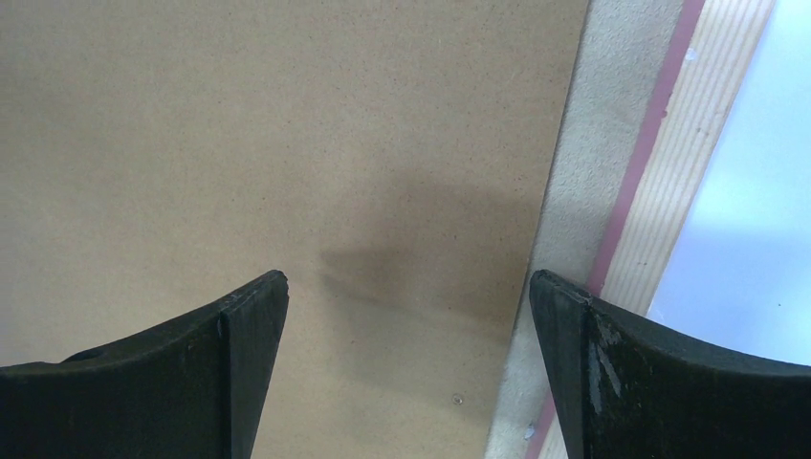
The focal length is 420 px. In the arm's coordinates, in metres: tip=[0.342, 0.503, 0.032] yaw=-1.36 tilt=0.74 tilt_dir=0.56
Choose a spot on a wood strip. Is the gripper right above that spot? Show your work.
Wood strip: pixel (734, 32)
Spot straight below the gripper: (419, 268)
Error right in the picture ≈ 0.093 m
Error up in the picture ≈ 0.078 m
Picture right, in the arm's axes = (cos(yaw), sin(yaw)) = (cos(-1.36), sin(-1.36)) = (0.209, -0.978)
Picture up, in the arm's axes = (-sin(yaw), cos(yaw)) = (0.978, 0.209)
Move = error right × picture right + error up × picture up = 0.093 × (0.209, -0.978) + 0.078 × (0.978, 0.209) = (0.096, -0.075) m
Goal = tip + move = (0.342, 0.503) + (0.096, -0.075) = (0.438, 0.428) m
Length of the move = √(0.096² + (-0.075)²) = 0.122 m
Lined up (within 0.02 m)? 0.122 ≥ 0.02, so no
